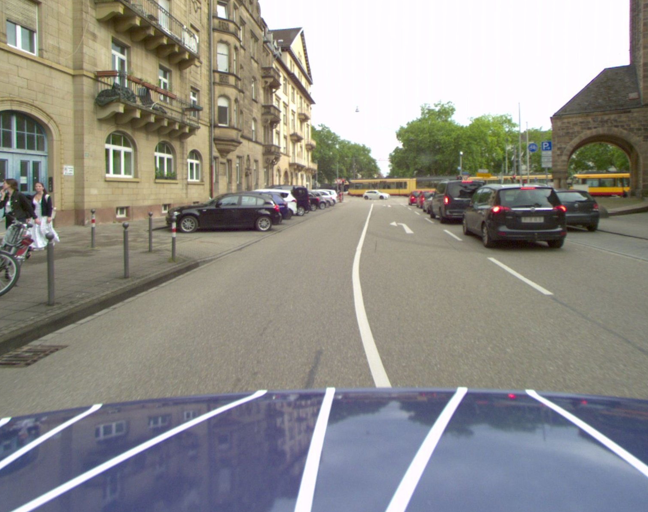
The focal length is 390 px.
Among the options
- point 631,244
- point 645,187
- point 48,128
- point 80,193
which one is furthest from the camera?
point 645,187

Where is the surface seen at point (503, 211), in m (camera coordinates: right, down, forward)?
(4.23, -1.06, 9.07)

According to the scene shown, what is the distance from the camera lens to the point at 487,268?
814 centimetres

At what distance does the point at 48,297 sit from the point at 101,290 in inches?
27.7

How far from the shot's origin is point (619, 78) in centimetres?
2709

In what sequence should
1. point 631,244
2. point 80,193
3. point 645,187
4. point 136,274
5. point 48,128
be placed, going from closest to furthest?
1. point 136,274
2. point 631,244
3. point 48,128
4. point 80,193
5. point 645,187

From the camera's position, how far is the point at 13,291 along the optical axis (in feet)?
21.0

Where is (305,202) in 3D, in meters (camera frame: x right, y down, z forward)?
(-1.14, -3.29, 23.18)

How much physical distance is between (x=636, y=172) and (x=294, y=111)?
35431mm

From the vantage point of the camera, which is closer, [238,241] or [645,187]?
[238,241]

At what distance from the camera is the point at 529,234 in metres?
8.96

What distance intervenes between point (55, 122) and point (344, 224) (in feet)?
39.2

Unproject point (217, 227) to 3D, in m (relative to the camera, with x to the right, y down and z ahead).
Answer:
(-3.82, -1.08, 13.99)

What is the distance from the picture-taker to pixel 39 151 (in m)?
12.8

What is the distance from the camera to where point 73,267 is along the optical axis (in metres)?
8.06

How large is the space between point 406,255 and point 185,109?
15940mm

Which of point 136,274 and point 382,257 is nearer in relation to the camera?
point 136,274

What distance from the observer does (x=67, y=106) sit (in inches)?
509

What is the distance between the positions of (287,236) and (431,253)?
19.6 ft

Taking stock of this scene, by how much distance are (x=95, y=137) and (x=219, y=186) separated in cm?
1193

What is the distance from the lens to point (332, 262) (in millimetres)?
9247

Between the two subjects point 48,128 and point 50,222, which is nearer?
point 50,222

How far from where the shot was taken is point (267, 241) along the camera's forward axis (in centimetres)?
1333
